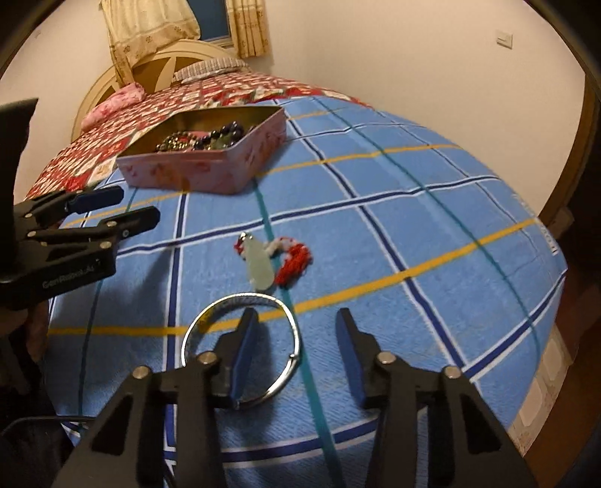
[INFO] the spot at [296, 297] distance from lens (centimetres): 14
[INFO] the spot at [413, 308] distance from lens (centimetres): 12
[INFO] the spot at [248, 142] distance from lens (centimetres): 20
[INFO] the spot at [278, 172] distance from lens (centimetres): 23
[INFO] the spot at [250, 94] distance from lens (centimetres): 45
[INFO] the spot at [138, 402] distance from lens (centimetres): 5
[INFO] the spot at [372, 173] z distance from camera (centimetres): 21
